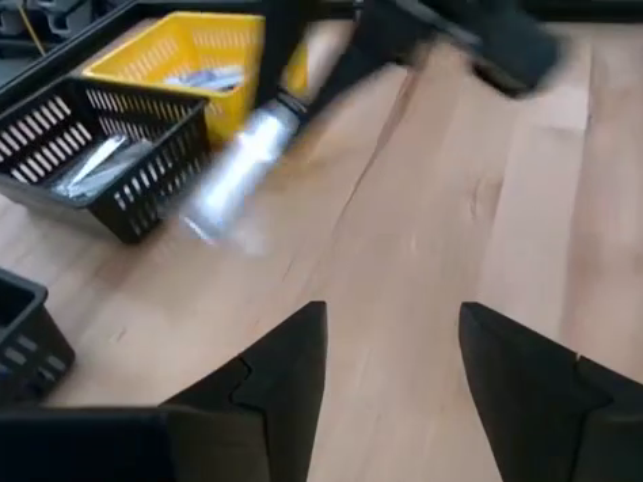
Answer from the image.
Tell me how far the end effector's fingertips are from the black bin at pixel (x=25, y=147). 0.355 m
